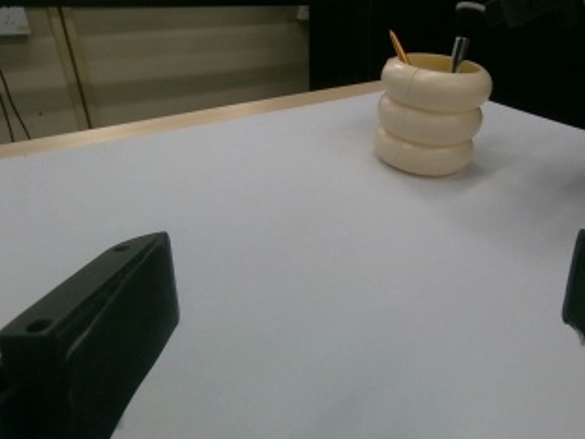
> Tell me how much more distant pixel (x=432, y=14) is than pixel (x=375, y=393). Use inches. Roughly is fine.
Just about 41 in.
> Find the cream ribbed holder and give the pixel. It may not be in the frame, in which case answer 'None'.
(x=435, y=117)
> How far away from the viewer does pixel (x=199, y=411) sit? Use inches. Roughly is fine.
Close to 7 in.
